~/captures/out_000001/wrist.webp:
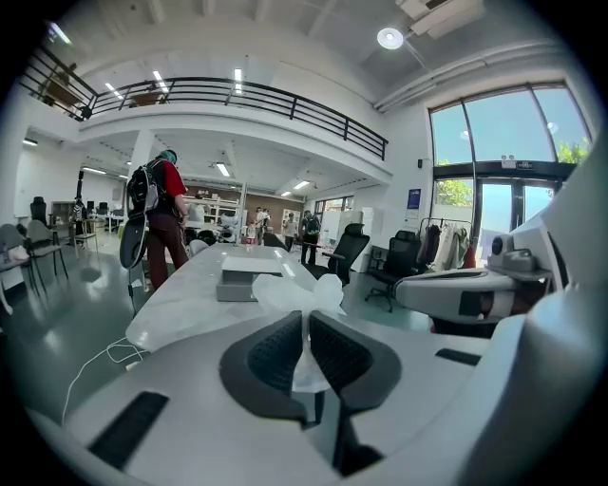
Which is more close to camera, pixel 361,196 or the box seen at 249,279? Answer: It's the box seen at 249,279.
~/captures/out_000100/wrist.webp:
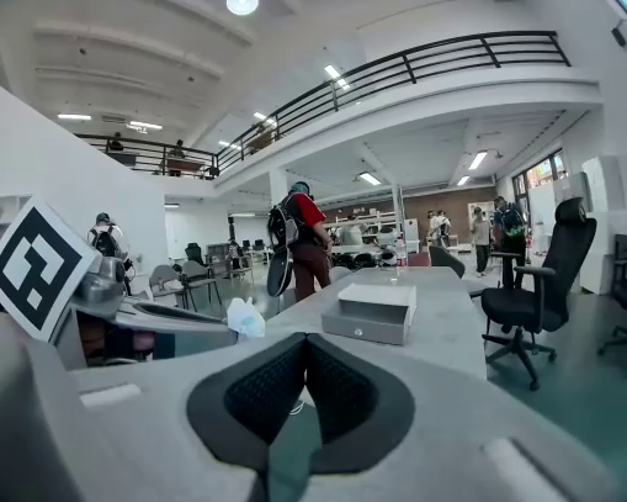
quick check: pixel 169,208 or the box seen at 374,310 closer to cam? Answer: The box seen at 374,310.
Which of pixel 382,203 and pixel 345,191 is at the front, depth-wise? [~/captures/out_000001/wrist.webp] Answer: Pixel 382,203 is the nearer one.
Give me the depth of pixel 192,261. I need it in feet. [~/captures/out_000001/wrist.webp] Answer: I'd estimate 2.1 feet.
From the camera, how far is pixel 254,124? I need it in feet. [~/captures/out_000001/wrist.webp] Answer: 6.5 feet.
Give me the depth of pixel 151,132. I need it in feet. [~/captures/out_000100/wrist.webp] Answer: That's 15.3 feet.
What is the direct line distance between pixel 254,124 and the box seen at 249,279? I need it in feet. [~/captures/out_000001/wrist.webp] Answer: Approximately 8.9 feet.
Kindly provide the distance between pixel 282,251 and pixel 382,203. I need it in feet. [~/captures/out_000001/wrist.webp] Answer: 10.8 feet
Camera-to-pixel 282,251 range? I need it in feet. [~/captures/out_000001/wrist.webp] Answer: Around 4.2 feet.
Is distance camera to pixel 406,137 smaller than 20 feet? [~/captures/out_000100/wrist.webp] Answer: Yes.
